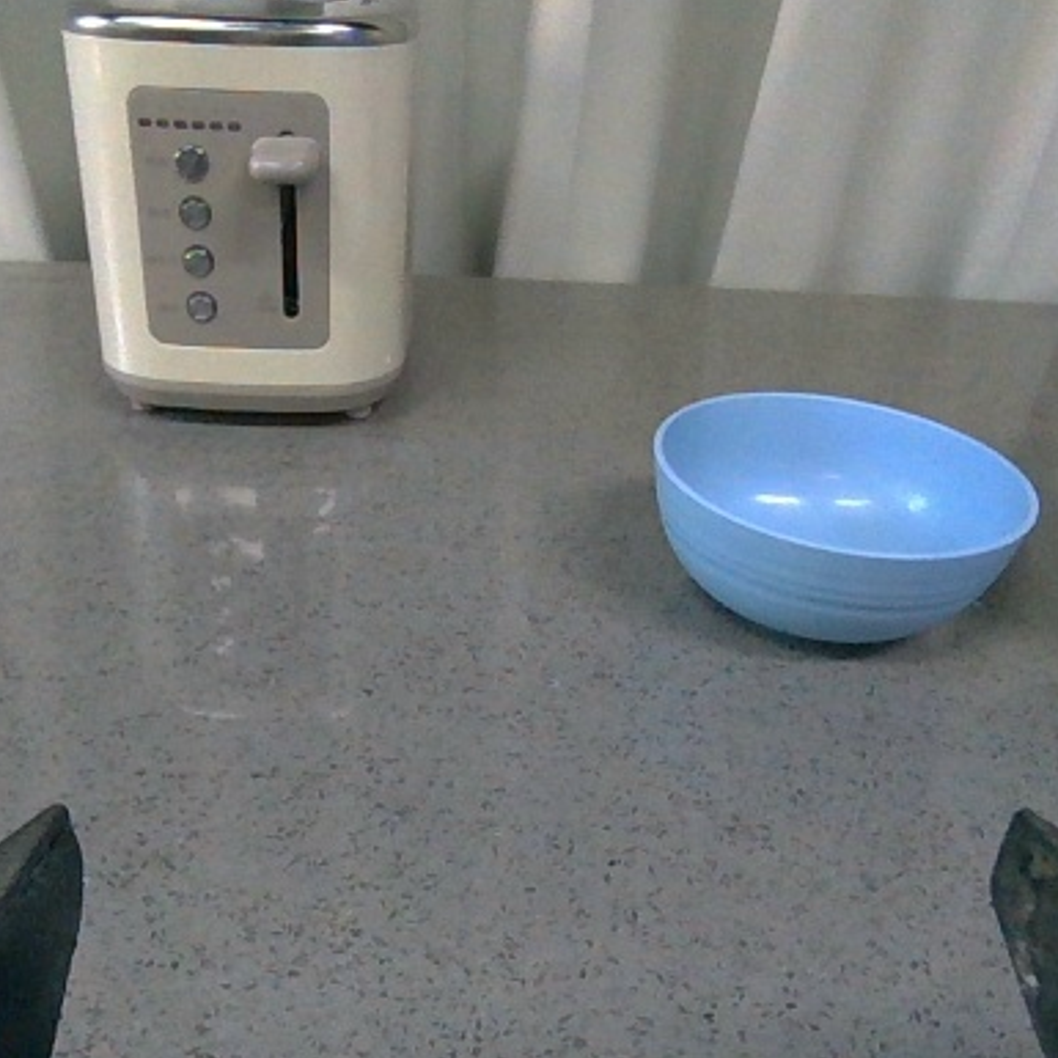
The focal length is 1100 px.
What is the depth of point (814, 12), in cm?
69.3
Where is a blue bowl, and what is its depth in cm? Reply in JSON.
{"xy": [845, 520], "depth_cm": 44.4}
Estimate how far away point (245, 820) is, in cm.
31.0
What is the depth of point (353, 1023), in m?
0.254
